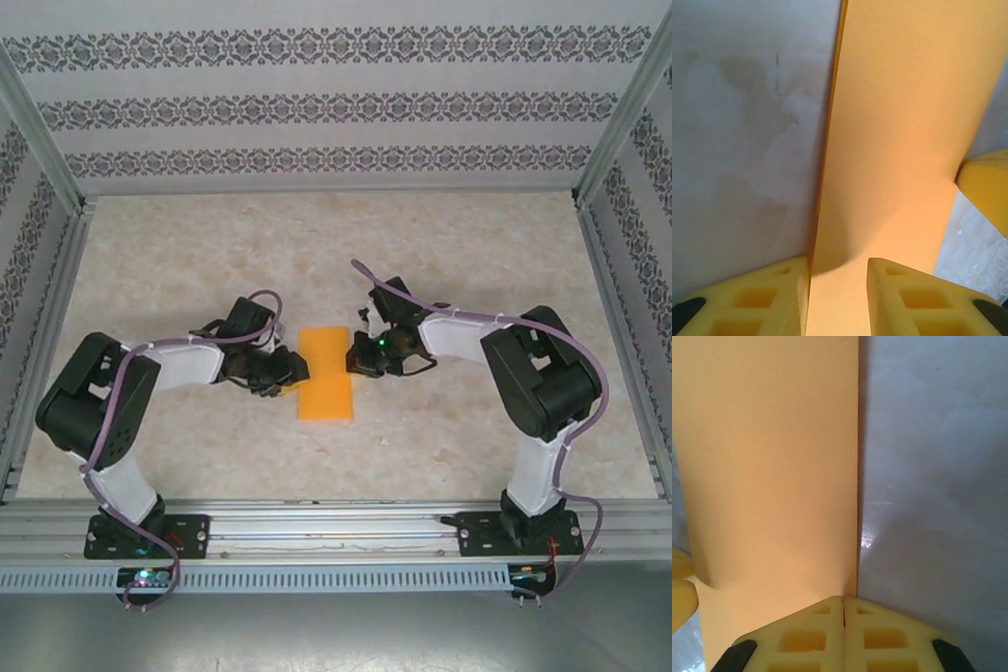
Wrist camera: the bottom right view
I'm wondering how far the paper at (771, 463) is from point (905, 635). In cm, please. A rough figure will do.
7

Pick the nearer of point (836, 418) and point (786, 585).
point (836, 418)

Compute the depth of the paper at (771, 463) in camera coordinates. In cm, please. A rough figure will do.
9

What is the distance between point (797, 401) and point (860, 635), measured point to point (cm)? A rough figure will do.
6

